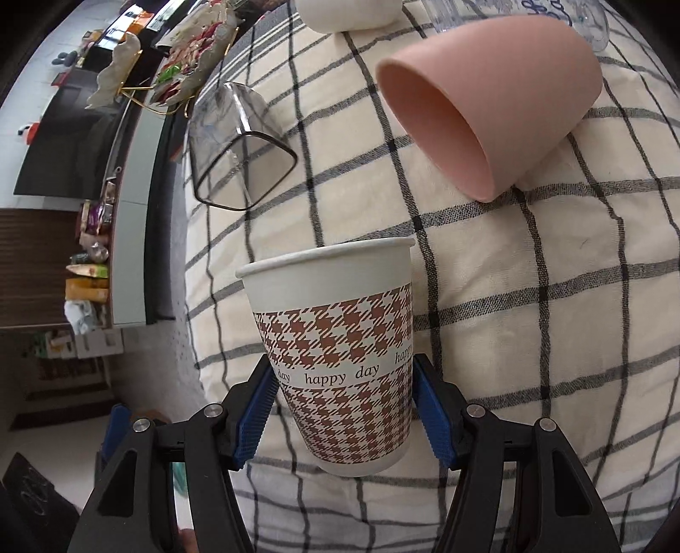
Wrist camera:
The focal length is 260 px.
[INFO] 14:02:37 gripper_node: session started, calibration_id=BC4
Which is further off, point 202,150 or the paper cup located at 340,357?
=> Point 202,150
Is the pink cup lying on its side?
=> Yes, the pink cup is lying on its side.
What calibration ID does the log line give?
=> BC4
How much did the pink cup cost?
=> I can't tell its price.
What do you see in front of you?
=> I see a patterned paper cup between my gripper's fingers, with a pink cup and a clear cup lying on a cream cloth with dark lines.
